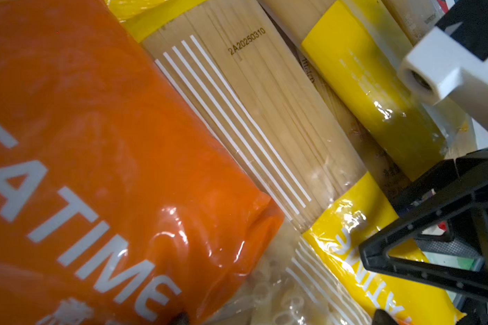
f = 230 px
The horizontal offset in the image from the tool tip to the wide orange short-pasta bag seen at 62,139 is 7.2 cm left.
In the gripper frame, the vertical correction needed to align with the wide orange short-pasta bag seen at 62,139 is 6.6 cm up.
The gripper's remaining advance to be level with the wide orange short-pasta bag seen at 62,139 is 1.6 cm.
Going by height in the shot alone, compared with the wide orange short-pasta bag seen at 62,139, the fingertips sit lower.
